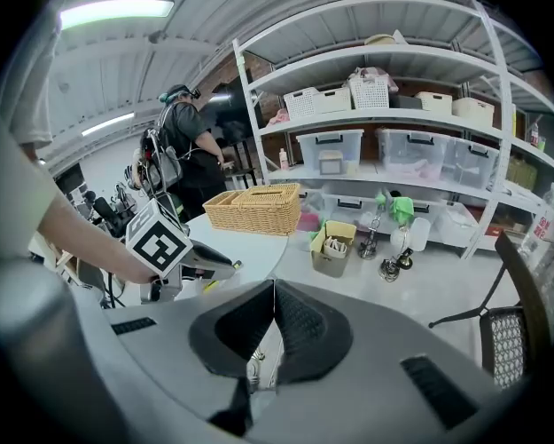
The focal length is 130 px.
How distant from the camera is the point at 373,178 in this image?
783 mm

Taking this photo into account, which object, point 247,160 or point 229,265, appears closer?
point 229,265

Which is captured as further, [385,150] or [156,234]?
[385,150]

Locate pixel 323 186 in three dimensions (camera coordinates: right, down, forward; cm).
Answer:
(37.7, -28.5, 104.0)

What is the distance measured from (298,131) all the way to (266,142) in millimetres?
500

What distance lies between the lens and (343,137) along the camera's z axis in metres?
0.677

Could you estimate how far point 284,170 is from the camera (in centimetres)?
123.6

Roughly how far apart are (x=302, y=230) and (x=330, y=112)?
3.232ft

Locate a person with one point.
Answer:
(183,139)

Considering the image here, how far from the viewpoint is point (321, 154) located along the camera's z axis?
82.2 centimetres

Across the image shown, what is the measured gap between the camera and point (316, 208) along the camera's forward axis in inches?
45.84

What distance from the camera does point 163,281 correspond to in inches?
6.13

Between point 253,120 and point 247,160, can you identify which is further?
point 247,160

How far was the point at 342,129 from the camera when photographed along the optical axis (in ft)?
3.836

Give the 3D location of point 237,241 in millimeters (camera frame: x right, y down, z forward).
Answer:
(-112, 55, 375)

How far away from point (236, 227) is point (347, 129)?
1.509 metres

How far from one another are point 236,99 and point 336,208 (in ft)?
4.998

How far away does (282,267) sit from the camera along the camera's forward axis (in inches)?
43.33
